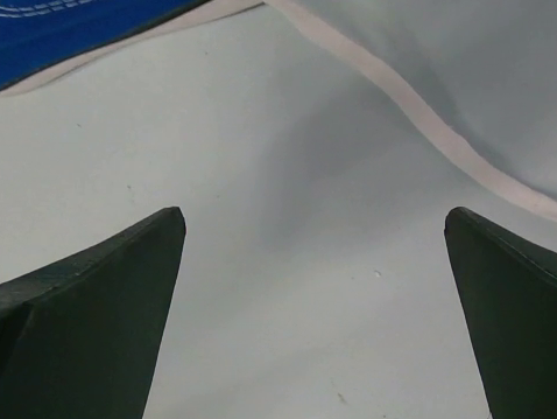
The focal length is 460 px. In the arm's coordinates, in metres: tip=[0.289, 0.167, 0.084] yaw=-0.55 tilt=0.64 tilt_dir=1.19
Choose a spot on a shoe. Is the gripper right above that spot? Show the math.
Shoe: pixel (20, 27)
Spot straight below the gripper: (332, 164)
Error right in the picture ~ -0.101 m
Error up in the picture ~ 0.061 m
Picture right, in the arm's axes = (cos(yaw), sin(yaw)) = (cos(-0.55), sin(-0.55)) = (0.853, -0.523)
Picture up, in the arm's axes = (-sin(yaw), cos(yaw)) = (0.523, 0.853)
Move = error right * picture right + error up * picture up = -0.101 * (0.853, -0.523) + 0.061 * (0.523, 0.853) = (-0.054, 0.105) m
Target = tip + move = (0.289, 0.167) + (-0.054, 0.105) = (0.235, 0.272) m
Length of the move = sqrt((-0.054)**2 + 0.105**2) = 0.118 m
Lined up (within 0.02 m)? 0.118 >= 0.02, so no
